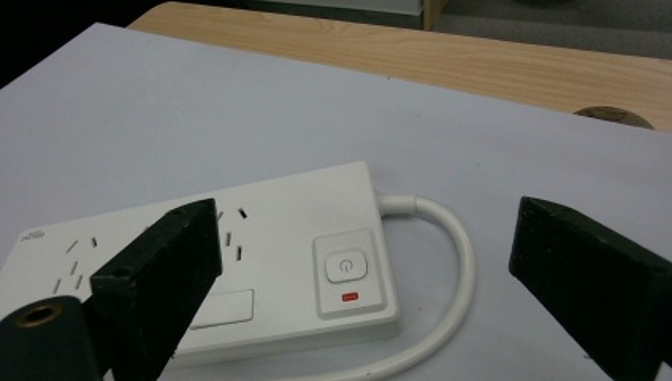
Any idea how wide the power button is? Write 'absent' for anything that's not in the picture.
0.013 m

